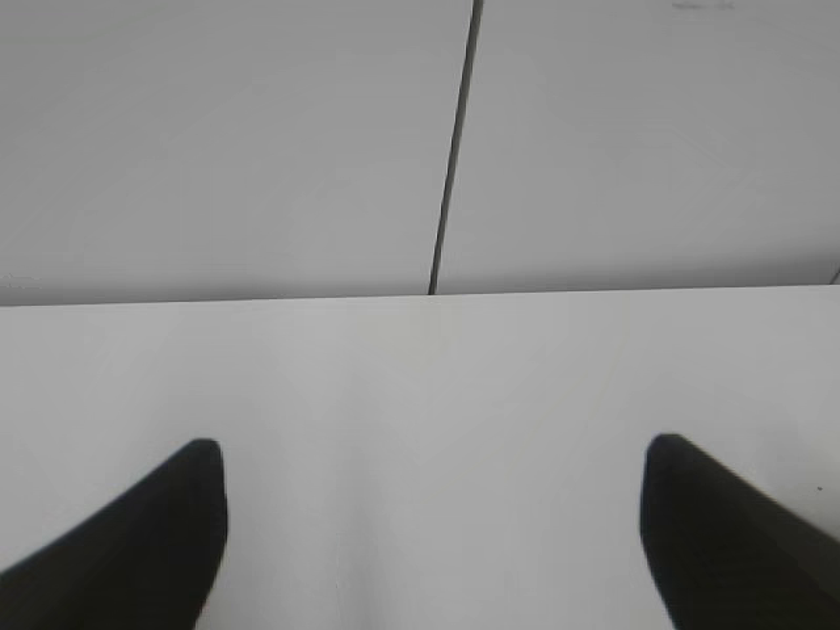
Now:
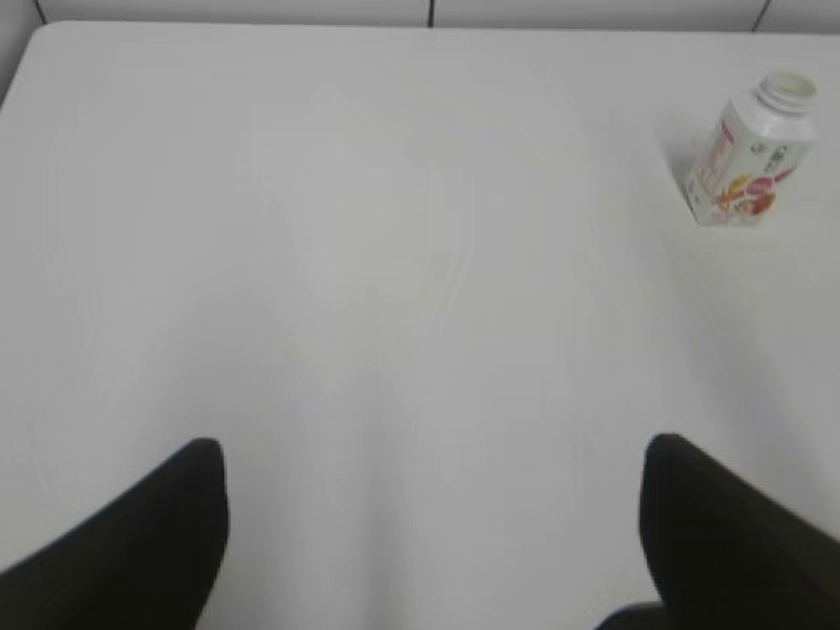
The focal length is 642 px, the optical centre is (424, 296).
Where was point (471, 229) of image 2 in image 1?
out of view
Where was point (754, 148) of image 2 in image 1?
out of view
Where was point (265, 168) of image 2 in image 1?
out of view
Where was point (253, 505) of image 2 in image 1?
out of view
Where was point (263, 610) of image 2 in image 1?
out of view
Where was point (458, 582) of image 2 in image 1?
out of view
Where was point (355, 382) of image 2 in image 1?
out of view
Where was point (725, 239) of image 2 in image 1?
out of view
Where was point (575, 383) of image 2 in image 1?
out of view
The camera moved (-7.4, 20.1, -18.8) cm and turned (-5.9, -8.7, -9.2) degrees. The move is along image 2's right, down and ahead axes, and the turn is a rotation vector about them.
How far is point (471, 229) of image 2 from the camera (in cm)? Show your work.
In image 1: out of view, so can't triangulate
Estimated depth ≈ 43.8 cm
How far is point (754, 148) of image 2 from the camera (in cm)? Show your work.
In image 1: out of view, so can't triangulate
Estimated depth ≈ 39.8 cm
